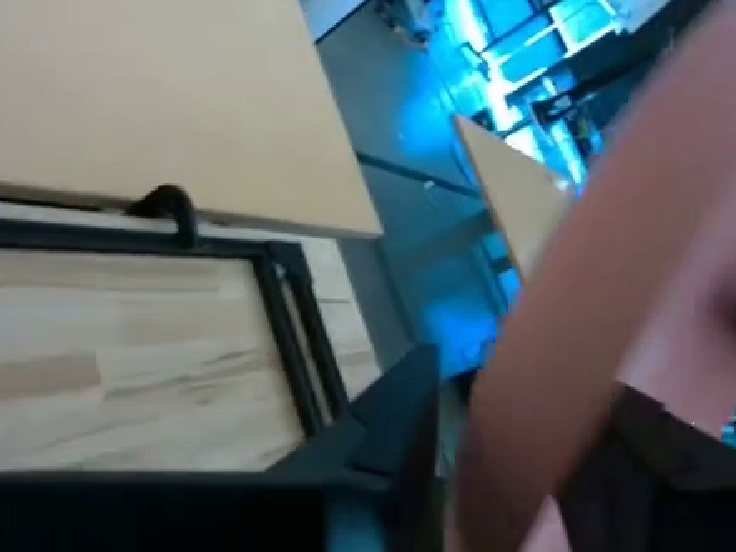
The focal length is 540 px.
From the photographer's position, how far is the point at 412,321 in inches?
99.61

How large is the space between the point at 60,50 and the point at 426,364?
69.7cm

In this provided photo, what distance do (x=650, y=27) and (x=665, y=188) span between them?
427.7 cm

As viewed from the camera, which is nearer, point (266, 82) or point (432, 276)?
point (266, 82)

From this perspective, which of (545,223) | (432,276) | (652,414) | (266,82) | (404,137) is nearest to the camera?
(652,414)

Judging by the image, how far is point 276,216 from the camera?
0.81m

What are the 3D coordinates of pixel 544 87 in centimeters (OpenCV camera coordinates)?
(129.3, -138.3, 379.8)

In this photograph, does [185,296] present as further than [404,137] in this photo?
No

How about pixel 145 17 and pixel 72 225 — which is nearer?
pixel 72 225

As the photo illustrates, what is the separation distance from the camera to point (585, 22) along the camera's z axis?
378.5cm

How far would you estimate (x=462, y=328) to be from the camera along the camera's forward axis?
287.8cm

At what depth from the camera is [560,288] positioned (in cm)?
7.5

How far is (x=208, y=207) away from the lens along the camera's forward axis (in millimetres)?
708

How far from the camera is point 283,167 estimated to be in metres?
0.87

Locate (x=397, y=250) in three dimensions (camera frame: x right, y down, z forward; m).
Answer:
(0.158, -0.129, 2.696)

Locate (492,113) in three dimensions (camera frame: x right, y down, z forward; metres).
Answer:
(0.964, -1.246, 4.042)

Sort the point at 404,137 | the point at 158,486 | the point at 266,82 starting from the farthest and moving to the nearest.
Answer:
the point at 404,137, the point at 266,82, the point at 158,486

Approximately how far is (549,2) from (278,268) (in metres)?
4.11

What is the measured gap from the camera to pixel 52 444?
17.71 inches

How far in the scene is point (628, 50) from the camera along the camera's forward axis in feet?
11.42

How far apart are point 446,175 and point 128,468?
334.8cm

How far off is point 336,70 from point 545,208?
4.628ft

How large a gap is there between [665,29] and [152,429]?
4078 millimetres
